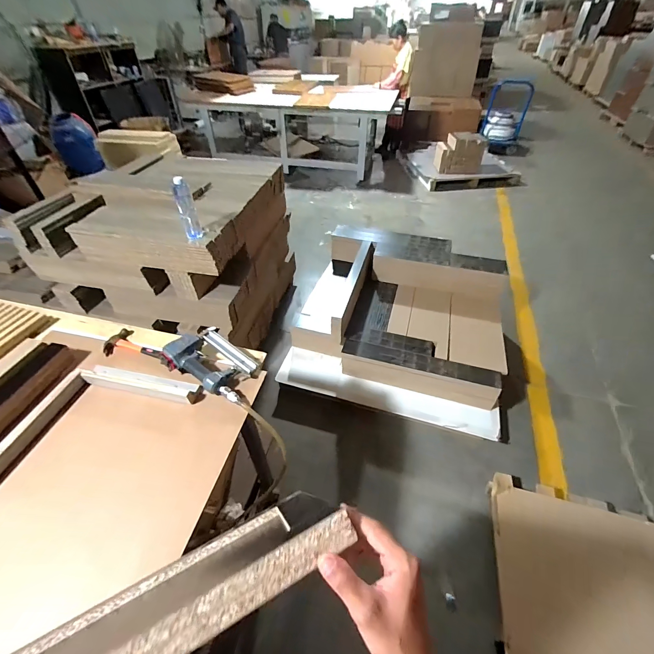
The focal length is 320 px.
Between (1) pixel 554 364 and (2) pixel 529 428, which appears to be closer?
(2) pixel 529 428

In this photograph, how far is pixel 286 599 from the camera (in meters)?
1.13

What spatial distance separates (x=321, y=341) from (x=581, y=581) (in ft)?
5.17

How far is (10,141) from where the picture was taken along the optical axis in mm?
1711

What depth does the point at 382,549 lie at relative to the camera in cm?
31.4

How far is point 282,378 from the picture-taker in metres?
1.78

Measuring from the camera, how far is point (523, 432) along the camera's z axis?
64.98 inches

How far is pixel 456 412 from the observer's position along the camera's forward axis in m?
1.59

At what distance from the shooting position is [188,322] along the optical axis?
160.2 centimetres

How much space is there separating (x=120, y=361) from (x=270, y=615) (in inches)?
39.46

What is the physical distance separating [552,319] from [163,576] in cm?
248.6

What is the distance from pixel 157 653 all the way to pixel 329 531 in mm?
163

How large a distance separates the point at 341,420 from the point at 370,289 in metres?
0.83

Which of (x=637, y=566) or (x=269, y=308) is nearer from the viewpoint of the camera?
(x=637, y=566)

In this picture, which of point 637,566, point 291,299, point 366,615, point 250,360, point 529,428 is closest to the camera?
point 366,615

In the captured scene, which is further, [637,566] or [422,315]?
[422,315]

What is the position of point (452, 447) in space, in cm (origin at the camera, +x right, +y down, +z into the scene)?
(60.2, 58.0, 155.5)

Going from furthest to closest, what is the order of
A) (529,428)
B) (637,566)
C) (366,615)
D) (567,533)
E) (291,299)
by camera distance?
1. (291,299)
2. (529,428)
3. (567,533)
4. (637,566)
5. (366,615)

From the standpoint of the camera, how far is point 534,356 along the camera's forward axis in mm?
1999

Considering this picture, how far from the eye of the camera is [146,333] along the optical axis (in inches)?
41.91

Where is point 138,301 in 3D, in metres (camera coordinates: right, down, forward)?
(-0.945, -0.127, 1.620)

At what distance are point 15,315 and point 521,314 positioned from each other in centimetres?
273.8

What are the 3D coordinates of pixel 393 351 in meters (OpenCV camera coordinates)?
(0.344, 0.129, 1.679)
